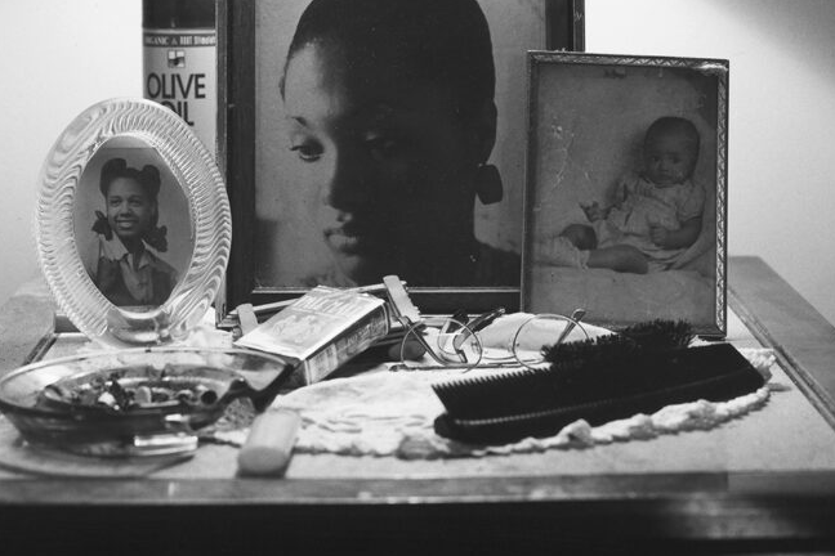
Question: Any idea how far the spot at (358,167) is from the lace doily at pixel (412,416) (centimetres)?
Answer: About 26cm, straight-line.

Question: Compute the depth of the smaller framed photograph at pixel (626,188) in camera coordinates. I need it in centimetres.
Answer: Looks like 133cm.

Question: Say which is more distant from the camera: the spot at (496,277) or the lace doily at pixel (412,416).
Answer: The spot at (496,277) is deeper.

Question: Which would the camera see as farther away: the glass ashtray at pixel (134,397) or the spot at (397,213)?
Answer: The more distant is the spot at (397,213).

